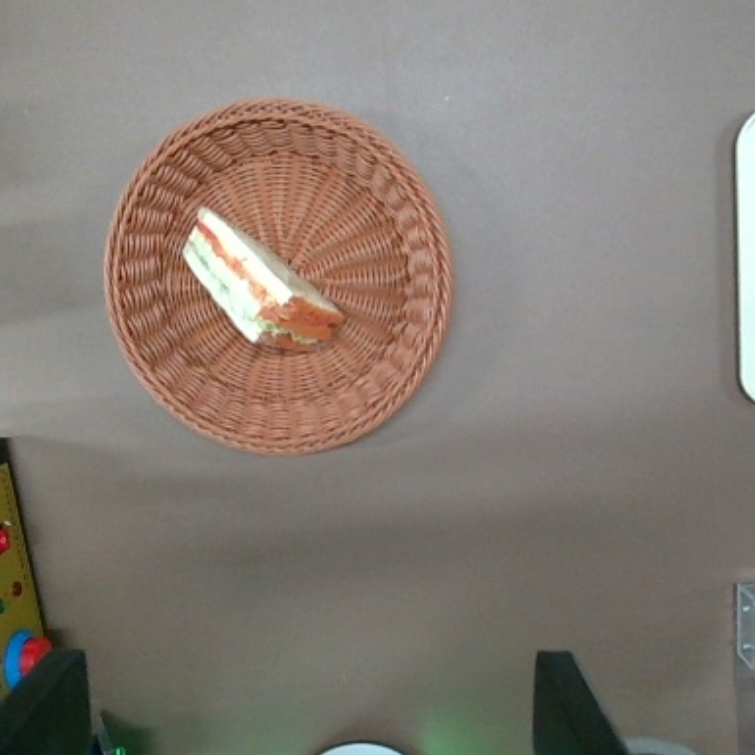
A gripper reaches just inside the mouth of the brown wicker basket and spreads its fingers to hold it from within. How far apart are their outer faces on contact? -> 0.275 metres.
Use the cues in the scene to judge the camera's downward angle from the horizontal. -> 80°.
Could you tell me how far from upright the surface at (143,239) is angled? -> 44°.
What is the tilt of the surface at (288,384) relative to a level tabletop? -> 8°.
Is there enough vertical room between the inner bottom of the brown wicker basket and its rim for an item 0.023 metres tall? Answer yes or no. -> Yes.
